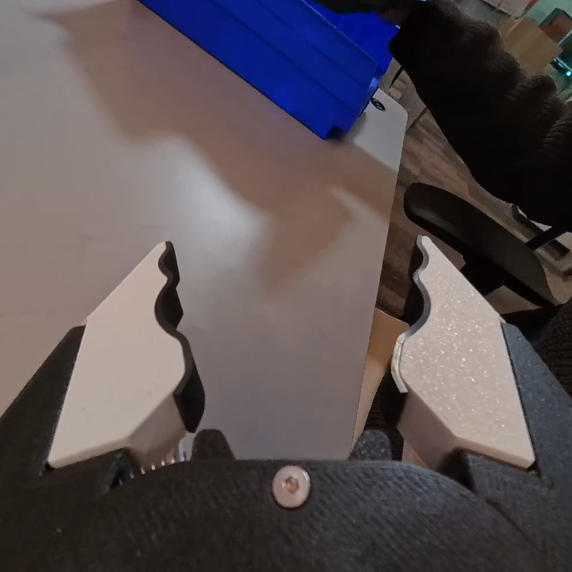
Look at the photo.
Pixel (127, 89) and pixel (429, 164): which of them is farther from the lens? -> pixel (429, 164)
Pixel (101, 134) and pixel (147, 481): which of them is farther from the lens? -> pixel (101, 134)
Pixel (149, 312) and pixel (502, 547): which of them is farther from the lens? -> pixel (149, 312)
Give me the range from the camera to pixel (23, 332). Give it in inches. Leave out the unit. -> 6.2
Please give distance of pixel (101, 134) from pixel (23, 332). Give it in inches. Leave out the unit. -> 6.1
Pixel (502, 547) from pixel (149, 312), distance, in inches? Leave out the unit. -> 3.5
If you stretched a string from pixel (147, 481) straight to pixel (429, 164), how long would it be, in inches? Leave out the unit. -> 110.3
